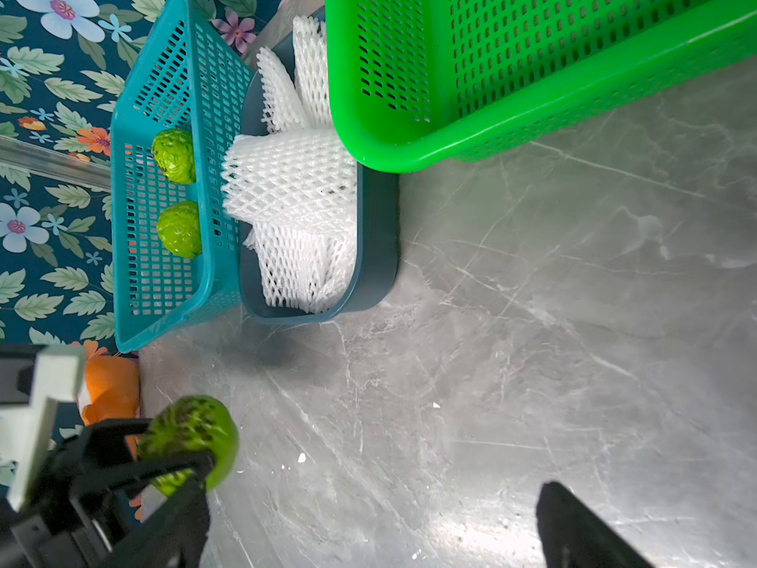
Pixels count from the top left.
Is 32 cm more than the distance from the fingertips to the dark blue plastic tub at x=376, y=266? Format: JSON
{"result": true}
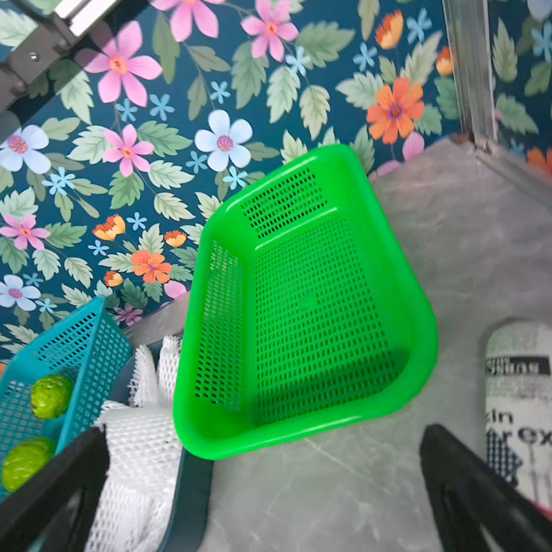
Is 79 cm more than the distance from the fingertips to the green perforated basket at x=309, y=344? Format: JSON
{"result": true}
